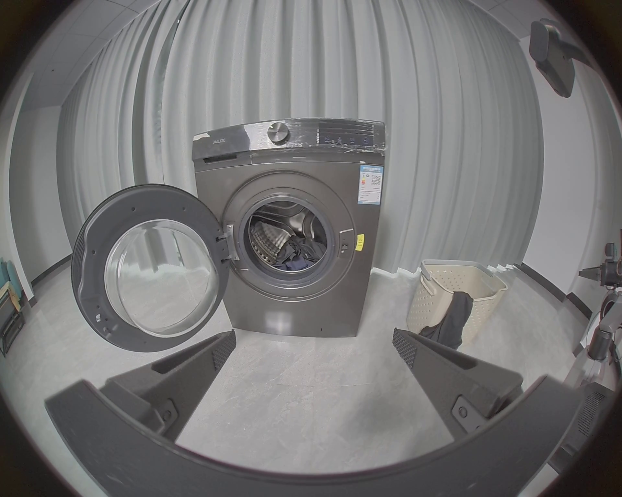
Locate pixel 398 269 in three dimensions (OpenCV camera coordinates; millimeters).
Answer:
(690, 171, 1228)

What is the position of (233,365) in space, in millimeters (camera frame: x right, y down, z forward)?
(-320, 491, 568)

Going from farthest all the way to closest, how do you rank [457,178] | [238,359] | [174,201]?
[457,178], [238,359], [174,201]

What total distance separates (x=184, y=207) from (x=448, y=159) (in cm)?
145.8

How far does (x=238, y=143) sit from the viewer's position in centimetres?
41.1

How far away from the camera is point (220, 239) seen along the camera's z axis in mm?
501

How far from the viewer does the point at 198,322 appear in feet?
1.28

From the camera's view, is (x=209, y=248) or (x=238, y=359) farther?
(x=238, y=359)

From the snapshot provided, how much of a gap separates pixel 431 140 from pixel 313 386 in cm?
145.5

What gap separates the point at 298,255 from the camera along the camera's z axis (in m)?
0.73

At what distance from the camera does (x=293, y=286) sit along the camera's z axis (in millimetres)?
605

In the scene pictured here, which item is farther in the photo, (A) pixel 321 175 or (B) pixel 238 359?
(B) pixel 238 359

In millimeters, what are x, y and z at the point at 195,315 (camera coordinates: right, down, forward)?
(-340, 201, 414)

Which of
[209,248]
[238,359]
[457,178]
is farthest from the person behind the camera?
[457,178]

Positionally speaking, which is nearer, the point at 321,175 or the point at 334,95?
the point at 321,175

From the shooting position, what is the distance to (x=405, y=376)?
508 mm

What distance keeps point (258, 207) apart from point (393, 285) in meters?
1.02

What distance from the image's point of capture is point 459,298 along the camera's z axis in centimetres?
43.6

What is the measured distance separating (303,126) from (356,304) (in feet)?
2.06

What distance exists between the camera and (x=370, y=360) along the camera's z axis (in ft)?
1.97

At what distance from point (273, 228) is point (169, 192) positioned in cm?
53.4

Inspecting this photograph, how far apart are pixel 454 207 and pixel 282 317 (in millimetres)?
1382

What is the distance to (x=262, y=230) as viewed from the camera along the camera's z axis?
2.763 feet
